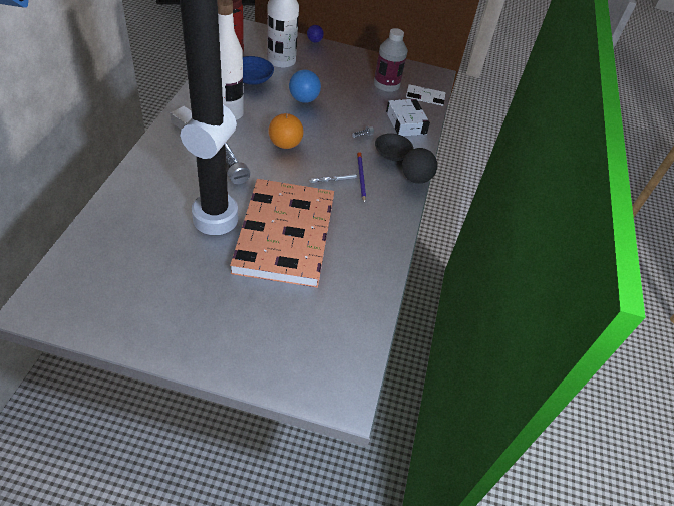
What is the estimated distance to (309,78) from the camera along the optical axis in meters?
1.182

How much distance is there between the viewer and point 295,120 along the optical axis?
3.588ft

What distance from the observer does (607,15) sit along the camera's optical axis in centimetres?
80.4

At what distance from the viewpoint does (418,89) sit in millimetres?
1311

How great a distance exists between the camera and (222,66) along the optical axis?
107.1 centimetres

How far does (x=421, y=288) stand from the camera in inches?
72.99

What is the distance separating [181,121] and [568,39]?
706mm

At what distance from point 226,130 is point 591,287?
21.21 inches

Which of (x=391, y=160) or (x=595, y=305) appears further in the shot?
(x=391, y=160)

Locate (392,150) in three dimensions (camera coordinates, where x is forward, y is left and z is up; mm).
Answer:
(1155, -111, 206)

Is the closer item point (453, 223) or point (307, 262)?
point (307, 262)

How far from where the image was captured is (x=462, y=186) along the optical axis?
219.9 cm

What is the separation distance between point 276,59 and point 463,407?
0.839 m

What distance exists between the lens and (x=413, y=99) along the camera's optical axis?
123.1 cm

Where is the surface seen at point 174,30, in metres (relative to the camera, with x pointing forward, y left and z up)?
(2.687, 0.751, 1.025)

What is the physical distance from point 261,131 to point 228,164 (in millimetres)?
139

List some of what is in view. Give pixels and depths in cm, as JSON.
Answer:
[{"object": "ball", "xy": [304, 86], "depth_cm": 118.1}, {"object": "card", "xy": [425, 94], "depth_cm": 130.1}, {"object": "bottle", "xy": [230, 60], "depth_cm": 106.4}]

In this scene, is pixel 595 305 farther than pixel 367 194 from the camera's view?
No
